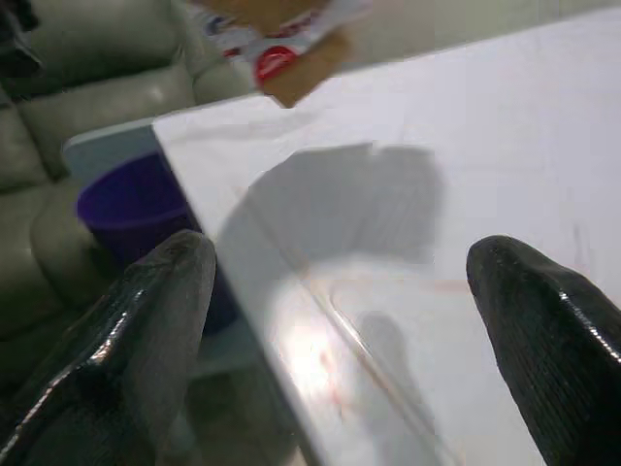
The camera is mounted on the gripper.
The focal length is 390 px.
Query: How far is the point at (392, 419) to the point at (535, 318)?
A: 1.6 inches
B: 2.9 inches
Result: B
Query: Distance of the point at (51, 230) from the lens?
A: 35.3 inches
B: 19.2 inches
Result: A
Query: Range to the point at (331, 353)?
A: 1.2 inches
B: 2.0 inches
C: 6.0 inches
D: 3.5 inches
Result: C
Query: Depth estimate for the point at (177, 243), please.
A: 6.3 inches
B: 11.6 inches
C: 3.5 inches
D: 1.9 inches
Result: C
